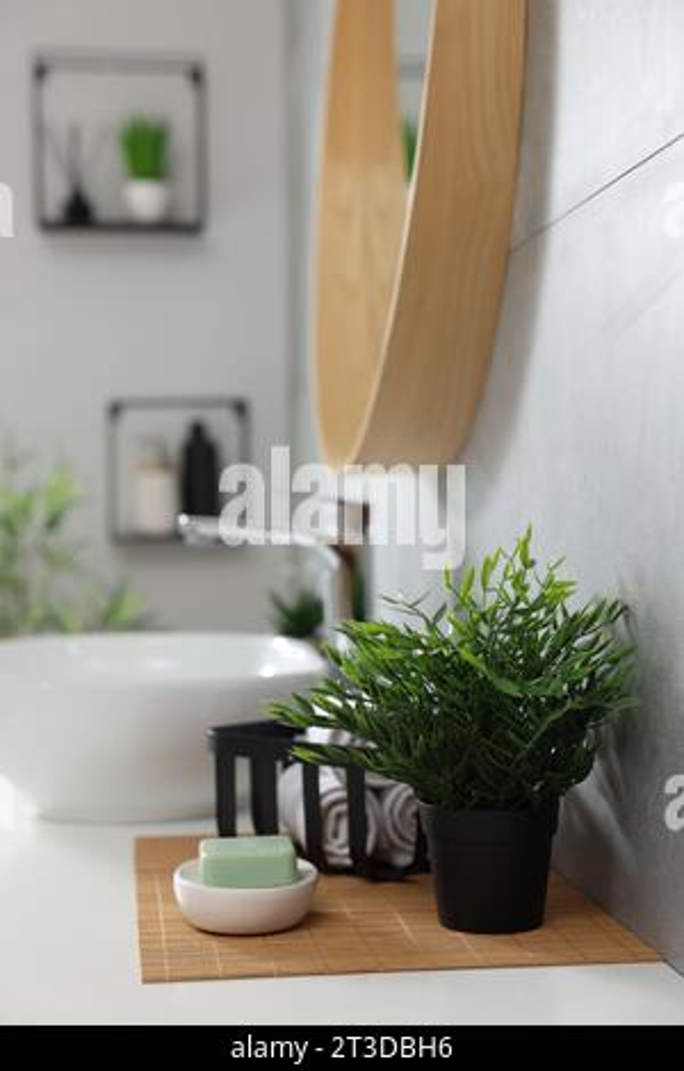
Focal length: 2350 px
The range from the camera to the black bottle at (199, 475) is 4.44m.
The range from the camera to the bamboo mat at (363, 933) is 1.93m.
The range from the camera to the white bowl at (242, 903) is 1.91m.
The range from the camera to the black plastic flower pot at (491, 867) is 1.89m.
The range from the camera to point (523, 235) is 2.22m.
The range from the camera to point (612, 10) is 1.96m.
